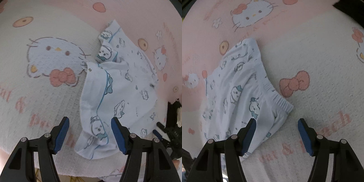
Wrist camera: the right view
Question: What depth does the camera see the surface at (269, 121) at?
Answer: 0.123 meters.

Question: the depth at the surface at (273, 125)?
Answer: 0.123 meters.

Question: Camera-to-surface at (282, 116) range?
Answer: 0.121 meters.

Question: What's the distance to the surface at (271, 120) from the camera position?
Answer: 0.123 meters.

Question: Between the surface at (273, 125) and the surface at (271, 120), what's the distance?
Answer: 0.009 meters.

